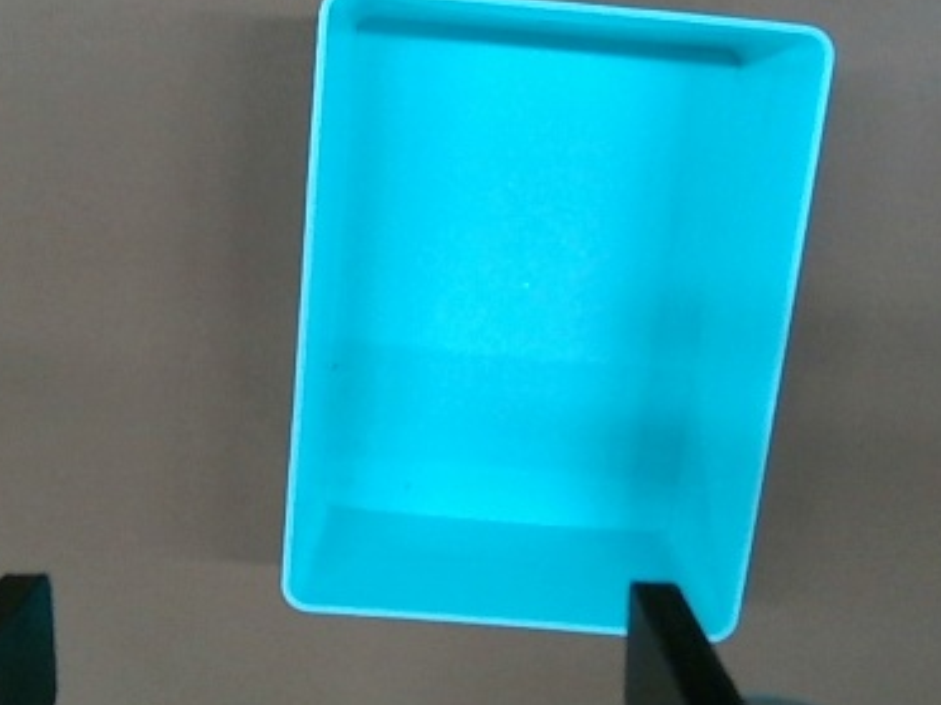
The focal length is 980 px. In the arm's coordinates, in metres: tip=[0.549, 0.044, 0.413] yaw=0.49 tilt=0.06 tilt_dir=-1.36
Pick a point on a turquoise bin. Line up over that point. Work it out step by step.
Turquoise bin: at (562, 190)
Where the gripper would land: (398, 228)
Error right in the picture: about 0.095 m
Error up in the picture: about 0.022 m
Picture right, in the arm's axes = (cos(yaw), sin(yaw)) = (cos(0.49), sin(0.49)) = (0.882, 0.471)
Picture up, in the arm's axes = (-sin(yaw), cos(yaw)) = (-0.471, 0.882)
Move = error right * picture right + error up * picture up = 0.095 * (0.882, 0.471) + 0.022 * (-0.471, 0.882) = (0.073, 0.064) m
Goal = tip + move = (0.549, 0.044) + (0.073, 0.064) = (0.622, 0.108) m
Distance to move = sqrt(0.073^2 + 0.064^2) = 0.097 m
Already lined up (within 0.02 m)? 0.097 >= 0.02, so no
